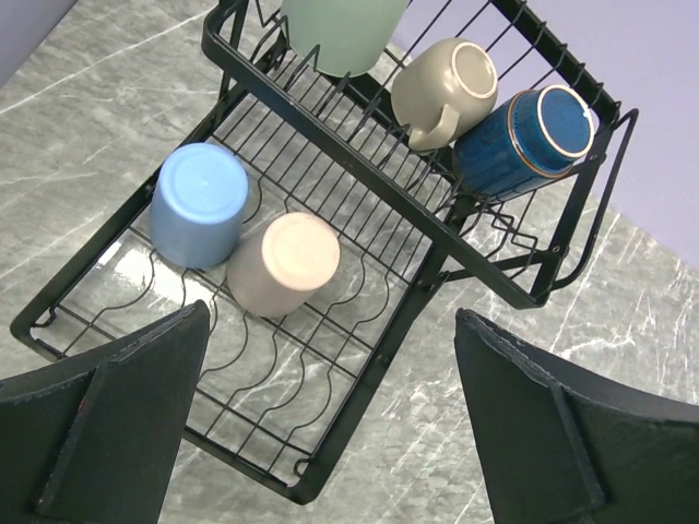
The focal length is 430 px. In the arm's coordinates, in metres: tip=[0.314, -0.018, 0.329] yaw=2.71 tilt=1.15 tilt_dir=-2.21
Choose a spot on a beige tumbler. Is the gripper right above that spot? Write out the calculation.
Beige tumbler: pixel (286, 262)
Going straight down, the gripper lands at: (215, 344)
Offset right in the picture ~ 0.027 m
Offset up in the picture ~ 0.056 m
Picture right, in the arm's axes = (cos(yaw), sin(yaw)) = (cos(2.71), sin(2.71)) = (-0.908, 0.418)
Picture up, in the arm's axes = (-sin(yaw), cos(yaw)) = (-0.418, -0.908)
Move = offset right * picture right + offset up * picture up = 0.027 * (-0.908, 0.418) + 0.056 * (-0.418, -0.908) = (-0.048, -0.040) m
Target = tip + move = (0.314, -0.018) + (-0.048, -0.040) = (0.266, -0.058) m
Distance to move = sqrt((-0.048)**2 + (-0.040)**2) = 0.062 m
Lined up (within 0.02 m)? 0.062 >= 0.02, so no
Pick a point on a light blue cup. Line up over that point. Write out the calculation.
Light blue cup: pixel (199, 205)
Going straight down, the gripper lands at: (215, 344)
Offset right in the picture ~ -0.037 m
Offset up in the picture ~ 0.090 m
Picture right, in the arm's axes = (cos(yaw), sin(yaw)) = (cos(2.71), sin(2.71)) = (-0.908, 0.418)
Picture up, in the arm's axes = (-sin(yaw), cos(yaw)) = (-0.418, -0.908)
Move = offset right * picture right + offset up * picture up = -0.037 * (-0.908, 0.418) + 0.090 * (-0.418, -0.908) = (-0.004, -0.097) m
Target = tip + move = (0.314, -0.018) + (-0.004, -0.097) = (0.310, -0.115) m
Distance to move = sqrt((-0.004)**2 + (-0.097)**2) = 0.097 m
Lined up before the move (within 0.02 m)? 0.097 >= 0.02, so no
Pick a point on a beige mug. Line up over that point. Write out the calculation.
Beige mug: pixel (442, 87)
Going straight down, the gripper lands at: (215, 344)
Offset right in the picture ~ 0.100 m
Offset up in the picture ~ 0.159 m
Picture right, in the arm's axes = (cos(yaw), sin(yaw)) = (cos(2.71), sin(2.71)) = (-0.908, 0.418)
Picture up, in the arm's axes = (-sin(yaw), cos(yaw)) = (-0.418, -0.908)
Move = offset right * picture right + offset up * picture up = 0.100 * (-0.908, 0.418) + 0.159 * (-0.418, -0.908) = (-0.157, -0.103) m
Target = tip + move = (0.314, -0.018) + (-0.157, -0.103) = (0.157, -0.121) m
Distance to move = sqrt((-0.157)**2 + (-0.103)**2) = 0.188 m
Lined up before the move (within 0.02 m)? 0.188 >= 0.02, so no
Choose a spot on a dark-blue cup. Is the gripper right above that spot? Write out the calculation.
Dark-blue cup: pixel (524, 137)
Going straight down, the gripper lands at: (215, 344)
Offset right in the picture ~ 0.148 m
Offset up in the picture ~ 0.126 m
Picture right, in the arm's axes = (cos(yaw), sin(yaw)) = (cos(2.71), sin(2.71)) = (-0.908, 0.418)
Picture up, in the arm's axes = (-sin(yaw), cos(yaw)) = (-0.418, -0.908)
Move = offset right * picture right + offset up * picture up = 0.148 * (-0.908, 0.418) + 0.126 * (-0.418, -0.908) = (-0.187, -0.053) m
Target = tip + move = (0.314, -0.018) + (-0.187, -0.053) = (0.127, -0.071) m
Distance to move = sqrt((-0.187)**2 + (-0.053)**2) = 0.194 m
Lined up (within 0.02 m)? 0.194 >= 0.02, so no
